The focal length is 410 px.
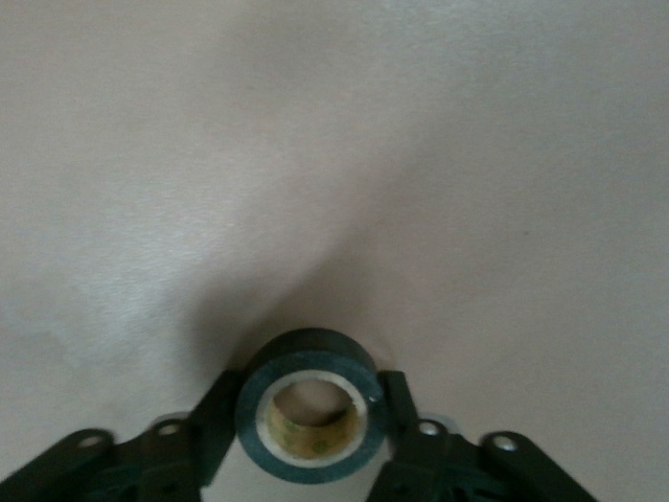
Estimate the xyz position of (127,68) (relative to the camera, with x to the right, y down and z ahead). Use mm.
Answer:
(-65, -58, 124)

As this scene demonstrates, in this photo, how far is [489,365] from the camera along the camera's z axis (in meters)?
0.155

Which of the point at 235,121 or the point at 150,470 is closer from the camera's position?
the point at 150,470

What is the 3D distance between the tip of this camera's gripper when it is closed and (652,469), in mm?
147

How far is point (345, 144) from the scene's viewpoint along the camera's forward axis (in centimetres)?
13.3

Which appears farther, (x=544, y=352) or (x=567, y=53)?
(x=544, y=352)

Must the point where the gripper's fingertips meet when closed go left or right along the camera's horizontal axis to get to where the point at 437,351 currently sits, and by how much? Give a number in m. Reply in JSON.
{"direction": "right", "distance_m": 0.048}

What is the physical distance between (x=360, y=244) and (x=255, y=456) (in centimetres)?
8.2

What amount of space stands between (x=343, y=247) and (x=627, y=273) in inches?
4.17

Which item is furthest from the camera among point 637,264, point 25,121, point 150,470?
point 637,264

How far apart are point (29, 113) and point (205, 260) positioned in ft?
0.230

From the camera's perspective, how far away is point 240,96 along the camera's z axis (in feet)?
0.418

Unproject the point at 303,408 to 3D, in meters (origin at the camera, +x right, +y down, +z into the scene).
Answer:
(-0.013, 0.058, 0.154)

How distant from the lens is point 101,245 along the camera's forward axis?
13.7cm

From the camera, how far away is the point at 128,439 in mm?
155

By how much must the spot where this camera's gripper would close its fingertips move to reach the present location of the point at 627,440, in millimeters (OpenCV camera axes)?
(131, 15, 3)

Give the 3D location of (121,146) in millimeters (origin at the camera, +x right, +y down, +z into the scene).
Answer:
(-69, -35, 129)

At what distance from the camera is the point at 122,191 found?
133 mm

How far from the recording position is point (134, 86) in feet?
0.411

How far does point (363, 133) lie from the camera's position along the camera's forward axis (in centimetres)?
13.2

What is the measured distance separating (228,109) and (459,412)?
0.140 meters

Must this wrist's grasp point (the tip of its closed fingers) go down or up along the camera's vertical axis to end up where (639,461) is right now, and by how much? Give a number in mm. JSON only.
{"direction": "down", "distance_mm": 25}

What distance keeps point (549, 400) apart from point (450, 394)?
0.134 feet

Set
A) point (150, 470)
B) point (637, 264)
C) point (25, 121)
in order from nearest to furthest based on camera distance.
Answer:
point (150, 470) → point (25, 121) → point (637, 264)

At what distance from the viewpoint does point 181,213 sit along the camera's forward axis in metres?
0.135

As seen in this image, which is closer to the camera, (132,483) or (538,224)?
(132,483)

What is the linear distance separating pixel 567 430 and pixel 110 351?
0.594 feet
